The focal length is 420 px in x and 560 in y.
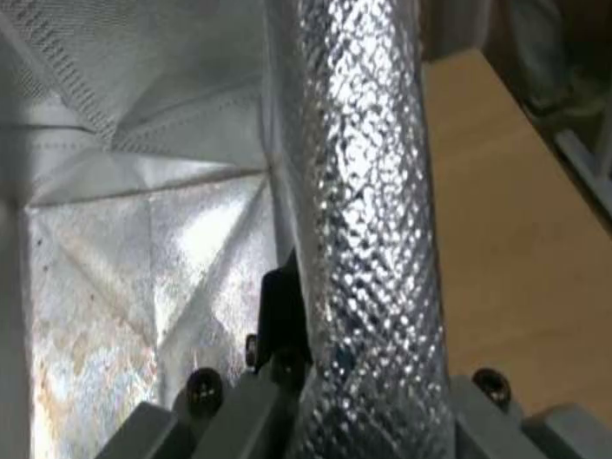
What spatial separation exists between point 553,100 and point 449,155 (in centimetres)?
122.2

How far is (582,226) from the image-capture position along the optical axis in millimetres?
432

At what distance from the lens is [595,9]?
176.1 cm

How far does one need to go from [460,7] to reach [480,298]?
2.491ft

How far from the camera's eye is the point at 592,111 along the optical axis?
1.480 metres

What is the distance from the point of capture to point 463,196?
0.488 m

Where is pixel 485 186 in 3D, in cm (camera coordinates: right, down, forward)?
(20.1, -3.5, 48.8)

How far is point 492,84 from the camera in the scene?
577 millimetres

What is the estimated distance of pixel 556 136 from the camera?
57.28 inches

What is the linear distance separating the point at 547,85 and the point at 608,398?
1.350 metres

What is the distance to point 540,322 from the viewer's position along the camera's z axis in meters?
0.391

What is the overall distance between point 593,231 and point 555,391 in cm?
14.2

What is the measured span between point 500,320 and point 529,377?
0.047 metres

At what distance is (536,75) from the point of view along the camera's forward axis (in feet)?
4.778

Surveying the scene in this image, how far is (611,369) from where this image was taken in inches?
14.00

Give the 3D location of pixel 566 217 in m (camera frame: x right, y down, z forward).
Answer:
(0.262, -0.009, 0.442)

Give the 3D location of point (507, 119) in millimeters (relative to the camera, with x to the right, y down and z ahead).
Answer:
(246, -101, 536)

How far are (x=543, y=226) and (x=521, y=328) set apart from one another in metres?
0.097
